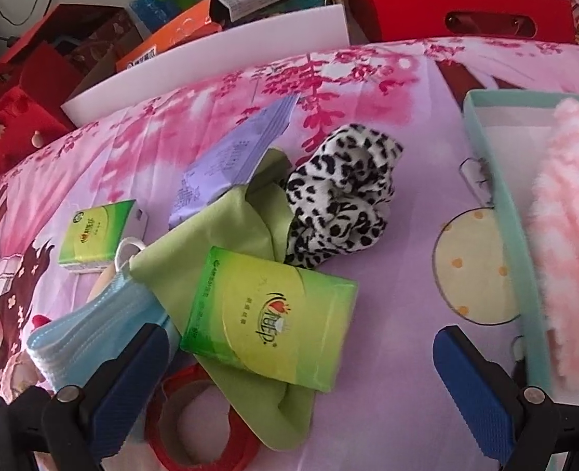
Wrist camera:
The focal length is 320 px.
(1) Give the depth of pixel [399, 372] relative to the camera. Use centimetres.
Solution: 12
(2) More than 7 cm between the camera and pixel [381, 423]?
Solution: Yes
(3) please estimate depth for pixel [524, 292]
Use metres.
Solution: 0.11
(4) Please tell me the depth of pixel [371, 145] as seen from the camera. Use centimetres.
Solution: 12
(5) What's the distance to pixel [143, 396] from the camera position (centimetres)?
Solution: 8
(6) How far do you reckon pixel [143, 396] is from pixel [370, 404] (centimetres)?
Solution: 9
